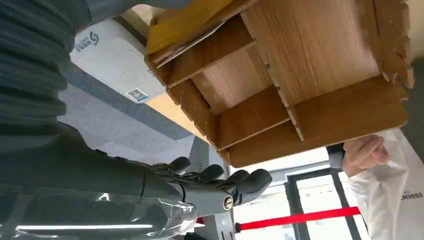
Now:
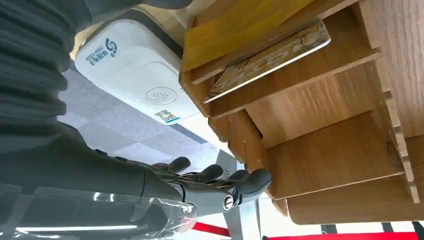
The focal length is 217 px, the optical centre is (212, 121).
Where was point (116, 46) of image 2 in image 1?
[98, 37]
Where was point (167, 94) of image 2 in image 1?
[137, 76]
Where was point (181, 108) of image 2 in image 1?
[148, 87]
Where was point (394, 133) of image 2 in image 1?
[278, 91]
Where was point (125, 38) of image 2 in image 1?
[105, 31]
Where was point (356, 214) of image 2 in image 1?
[271, 154]
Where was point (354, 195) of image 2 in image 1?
[270, 142]
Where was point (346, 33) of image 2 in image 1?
[244, 30]
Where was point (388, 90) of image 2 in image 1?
[267, 63]
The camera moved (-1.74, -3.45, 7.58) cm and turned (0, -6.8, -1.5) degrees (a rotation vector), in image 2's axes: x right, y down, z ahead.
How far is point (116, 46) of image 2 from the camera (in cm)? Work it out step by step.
Match in image 1: (98, 37)
Lens distortion: small
Corrected for the turn = (98, 37) rotated by (0, 6.8, 1.5) degrees = (131, 39)
Parallax in x = 131 - 116 = 15 px
Pixels from centre = 131 - 212 = -81 px
Depth = (focal length * move right - pixels from centre * move ahead) / parallax = (217 * (-1.74) - (-81) * 7.58) / 15 = (-377.58 - (-613.98)) / 15 = 236.4 / 15 = 15.8 cm
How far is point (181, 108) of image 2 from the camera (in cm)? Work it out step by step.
Match in image 1: (148, 87)
Lens distortion: small
Corrected for the turn = (148, 87) rotated by (0, 6.8, 1.5) degrees = (176, 87)
Parallax in y = 87 - 108 = -21 px
Pixels from centre = 87 - 121 = -34 px
Depth = (focal length * move down - pixels from centre * move ahead) / parallax = (217 * (-3.45) - (-34) * 7.58) / (-21) = (-748.65 - (-257.72)) / (-21) = -490.93 / (-21) = 23.4 cm
